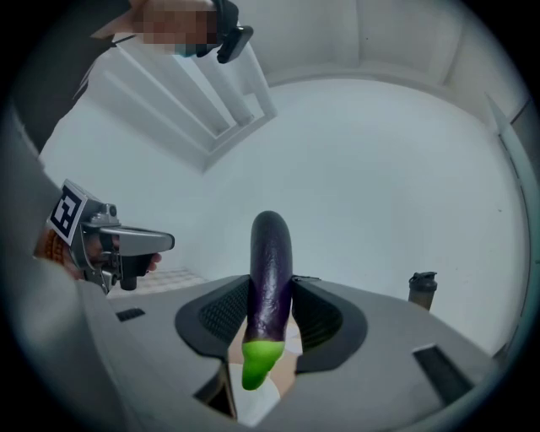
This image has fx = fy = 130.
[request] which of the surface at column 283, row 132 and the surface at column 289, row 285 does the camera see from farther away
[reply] surface at column 283, row 132
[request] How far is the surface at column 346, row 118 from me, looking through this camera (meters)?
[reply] 0.613
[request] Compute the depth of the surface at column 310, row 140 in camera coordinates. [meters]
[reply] 0.648
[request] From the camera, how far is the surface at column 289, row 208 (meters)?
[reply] 0.589
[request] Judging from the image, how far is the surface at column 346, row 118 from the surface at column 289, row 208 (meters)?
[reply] 0.690
